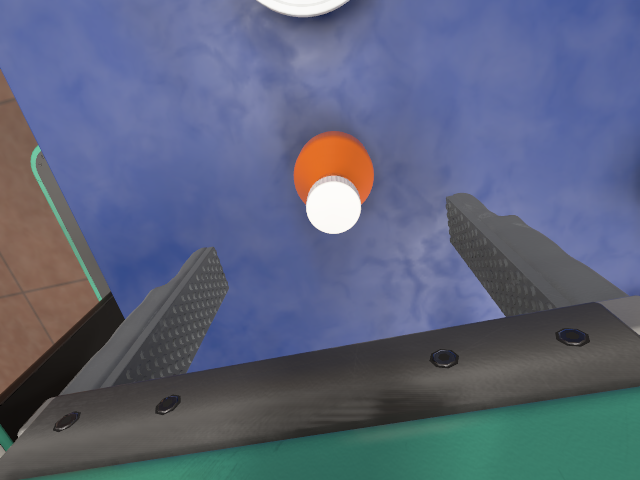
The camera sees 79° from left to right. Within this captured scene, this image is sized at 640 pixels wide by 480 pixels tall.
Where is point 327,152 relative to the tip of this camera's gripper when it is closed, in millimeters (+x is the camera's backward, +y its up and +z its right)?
(-98, 66, 0)

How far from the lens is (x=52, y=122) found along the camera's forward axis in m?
0.342

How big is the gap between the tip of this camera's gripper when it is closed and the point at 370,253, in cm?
19.9

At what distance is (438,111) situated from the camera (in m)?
0.328

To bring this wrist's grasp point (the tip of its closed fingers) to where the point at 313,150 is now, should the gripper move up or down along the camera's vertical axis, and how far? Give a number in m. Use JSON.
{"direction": "up", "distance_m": 0.070}

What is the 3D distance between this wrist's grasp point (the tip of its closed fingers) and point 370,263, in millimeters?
204

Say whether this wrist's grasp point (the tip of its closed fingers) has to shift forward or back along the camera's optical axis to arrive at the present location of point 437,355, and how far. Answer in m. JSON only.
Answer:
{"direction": "back", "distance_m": 0.119}

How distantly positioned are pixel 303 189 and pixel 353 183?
5.3cm

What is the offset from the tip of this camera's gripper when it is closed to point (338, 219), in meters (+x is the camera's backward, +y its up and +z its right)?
(-0.053, 0.015, 0.006)

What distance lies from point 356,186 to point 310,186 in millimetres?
32

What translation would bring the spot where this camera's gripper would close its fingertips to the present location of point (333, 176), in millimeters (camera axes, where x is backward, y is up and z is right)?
(-58, 42, 3)

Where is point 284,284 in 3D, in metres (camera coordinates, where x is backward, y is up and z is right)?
(-0.396, -0.045, -0.036)

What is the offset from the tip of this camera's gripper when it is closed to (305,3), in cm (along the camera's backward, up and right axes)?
(-8.1, 16.5, -1.5)

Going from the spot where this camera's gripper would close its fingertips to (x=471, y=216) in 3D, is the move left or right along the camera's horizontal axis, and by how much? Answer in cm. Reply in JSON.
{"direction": "right", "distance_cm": 5.2}

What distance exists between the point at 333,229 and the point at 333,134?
103 mm

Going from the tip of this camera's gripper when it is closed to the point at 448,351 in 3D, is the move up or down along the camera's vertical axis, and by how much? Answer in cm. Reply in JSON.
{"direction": "down", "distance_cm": 1.7}

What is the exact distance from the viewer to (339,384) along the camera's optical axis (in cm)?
6.6

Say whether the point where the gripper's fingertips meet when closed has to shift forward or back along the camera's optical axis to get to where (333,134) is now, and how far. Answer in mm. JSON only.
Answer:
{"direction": "forward", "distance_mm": 124}

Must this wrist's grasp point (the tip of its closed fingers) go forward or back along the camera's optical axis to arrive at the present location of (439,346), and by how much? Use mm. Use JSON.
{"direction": "back", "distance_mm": 117}

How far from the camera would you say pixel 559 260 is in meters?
0.104
